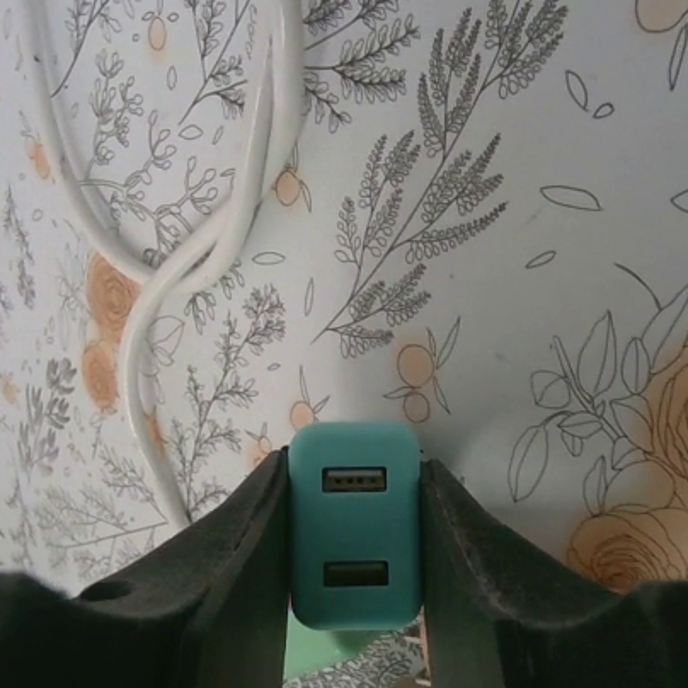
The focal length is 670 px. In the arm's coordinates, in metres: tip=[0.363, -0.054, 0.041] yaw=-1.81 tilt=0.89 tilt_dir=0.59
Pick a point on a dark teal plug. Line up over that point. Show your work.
Dark teal plug: pixel (356, 566)
Spot straight below the gripper: (434, 436)
Error right in the picture ≈ 0.017 m (measured parallel to the ground, though from here the point appears left of the landing spot)
Error up in the picture ≈ -0.007 m
Picture right, in the arm's axes = (cos(yaw), sin(yaw)) = (cos(-1.81), sin(-1.81)) = (-0.237, -0.972)
Picture up, in the arm's axes = (-sin(yaw), cos(yaw)) = (0.972, -0.237)
Move = error right · picture right + error up · picture up = 0.017 · (-0.237, -0.972) + (-0.007) · (0.972, -0.237) = (-0.011, -0.015) m
New position = tip + move = (0.363, -0.054) + (-0.011, -0.015) = (0.352, -0.069) m
Length of the move = √((-0.011)² + (-0.015)²) = 0.019 m
Lined up before the move (within 0.02 m)? 0.019 < 0.02, so yes
